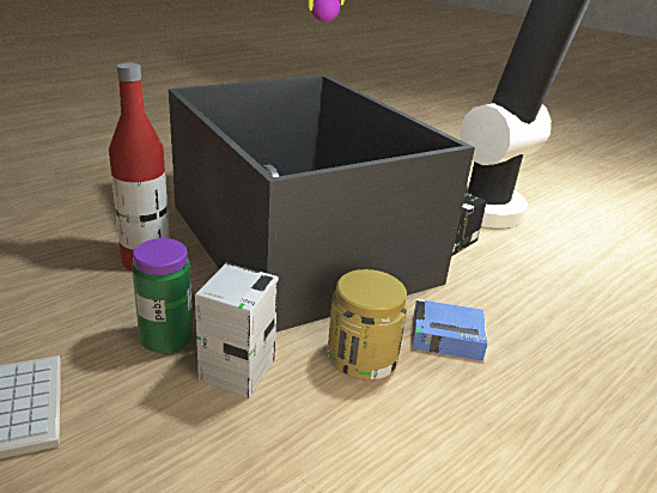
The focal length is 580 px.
The box @ x=449, y=329 is at a depth of 75.3 cm.
The camera sees the spot at x=169, y=174 at a depth of 116.7 cm.
The range from the camera to the bottle @ x=137, y=170 is 76.9 cm.
The range from the camera to the jar @ x=366, y=324 is 65.2 cm.
Out of the spot at x=515, y=492 and the spot at x=71, y=78, the one further from the camera is the spot at x=71, y=78.
